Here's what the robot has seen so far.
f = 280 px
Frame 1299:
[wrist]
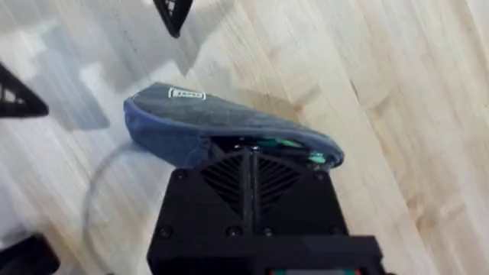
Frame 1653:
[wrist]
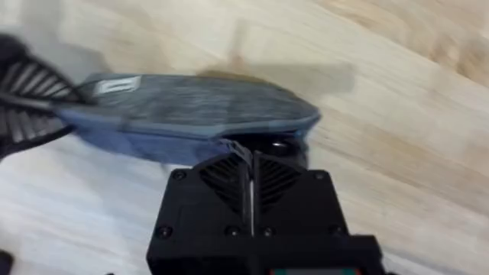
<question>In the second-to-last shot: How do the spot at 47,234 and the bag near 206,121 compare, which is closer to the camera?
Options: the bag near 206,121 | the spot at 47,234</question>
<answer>the bag near 206,121</answer>
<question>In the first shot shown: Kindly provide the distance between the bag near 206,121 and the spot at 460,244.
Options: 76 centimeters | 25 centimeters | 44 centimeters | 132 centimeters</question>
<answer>44 centimeters</answer>
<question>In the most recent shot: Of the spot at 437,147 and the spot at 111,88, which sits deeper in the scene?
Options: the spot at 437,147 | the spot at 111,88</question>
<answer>the spot at 437,147</answer>
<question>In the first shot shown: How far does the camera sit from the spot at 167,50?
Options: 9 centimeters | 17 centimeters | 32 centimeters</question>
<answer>32 centimeters</answer>
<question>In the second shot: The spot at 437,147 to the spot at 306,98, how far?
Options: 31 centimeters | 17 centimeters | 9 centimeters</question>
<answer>17 centimeters</answer>
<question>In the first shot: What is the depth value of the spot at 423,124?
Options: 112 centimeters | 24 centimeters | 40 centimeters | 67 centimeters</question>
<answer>40 centimeters</answer>
